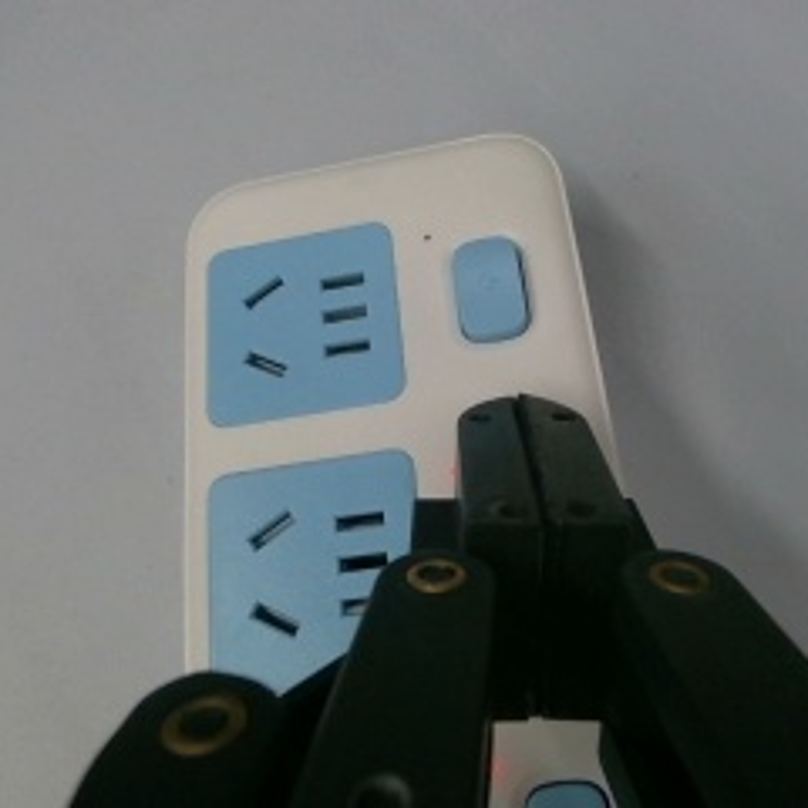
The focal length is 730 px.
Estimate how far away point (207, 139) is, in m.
0.180
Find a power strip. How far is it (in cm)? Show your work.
Position in the image: (385, 291)
Endpoints: (187, 451), (597, 370)
Size in the image = sqrt((597 - 187)**2 + (451 - 370)**2) = 418 px
Actual size ~ 6.8 cm
Depth = focal length * actual size / size in the image = 730 * 6.8 / 418 = 11.9 cm
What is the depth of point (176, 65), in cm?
19.0
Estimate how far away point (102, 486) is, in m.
0.156
